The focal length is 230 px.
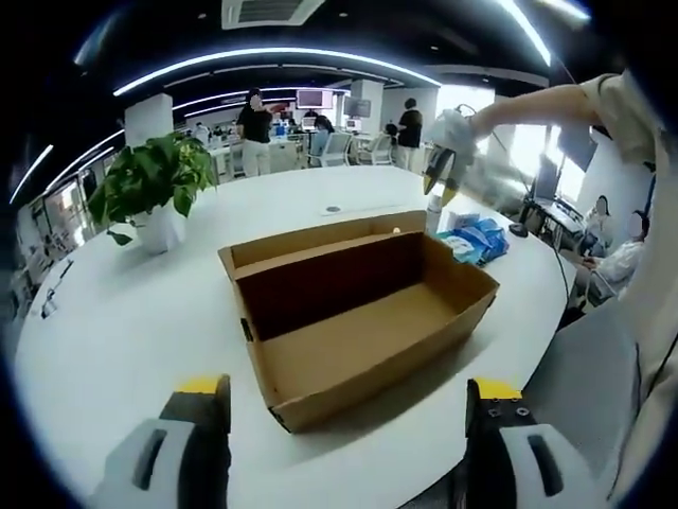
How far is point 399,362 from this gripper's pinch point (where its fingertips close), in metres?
0.08

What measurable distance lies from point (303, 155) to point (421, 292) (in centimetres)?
313.0

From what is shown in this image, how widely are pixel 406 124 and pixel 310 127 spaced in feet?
4.77

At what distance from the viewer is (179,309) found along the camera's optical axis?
11.44 inches

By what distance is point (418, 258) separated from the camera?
36.0 cm

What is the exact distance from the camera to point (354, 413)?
8.09 inches

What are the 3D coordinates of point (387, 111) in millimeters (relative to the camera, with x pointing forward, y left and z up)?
(4833, -1005, 4484)

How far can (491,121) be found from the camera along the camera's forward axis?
0.27 m

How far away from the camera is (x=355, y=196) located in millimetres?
712

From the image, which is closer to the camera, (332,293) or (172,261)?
(332,293)

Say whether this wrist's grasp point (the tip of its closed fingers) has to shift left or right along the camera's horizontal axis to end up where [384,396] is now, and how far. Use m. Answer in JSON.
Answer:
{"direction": "right", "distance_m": 0.040}

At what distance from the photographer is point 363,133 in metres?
3.18

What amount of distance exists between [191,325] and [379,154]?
3273mm

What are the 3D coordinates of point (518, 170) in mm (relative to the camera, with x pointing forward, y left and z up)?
(2990, -3198, 2018)

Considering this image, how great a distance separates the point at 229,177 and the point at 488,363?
334.7 cm

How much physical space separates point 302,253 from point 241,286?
0.572 ft

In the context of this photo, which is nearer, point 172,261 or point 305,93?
point 172,261

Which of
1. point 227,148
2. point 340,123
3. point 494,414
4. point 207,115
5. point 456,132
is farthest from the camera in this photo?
point 207,115

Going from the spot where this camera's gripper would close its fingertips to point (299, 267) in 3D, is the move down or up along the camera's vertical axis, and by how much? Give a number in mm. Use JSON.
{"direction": "up", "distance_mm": 61}

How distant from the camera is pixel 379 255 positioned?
1.041ft

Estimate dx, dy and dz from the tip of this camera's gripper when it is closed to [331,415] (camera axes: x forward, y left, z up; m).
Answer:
(0.071, 0.017, -0.090)

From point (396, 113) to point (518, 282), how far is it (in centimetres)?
611.3

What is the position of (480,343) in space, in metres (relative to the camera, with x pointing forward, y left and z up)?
(0.280, -0.192, -0.098)

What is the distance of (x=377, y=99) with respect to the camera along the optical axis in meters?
4.47

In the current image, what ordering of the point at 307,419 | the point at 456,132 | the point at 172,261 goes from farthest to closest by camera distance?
1. the point at 172,261
2. the point at 456,132
3. the point at 307,419

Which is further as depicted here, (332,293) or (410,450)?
(332,293)

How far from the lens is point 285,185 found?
31.69 inches
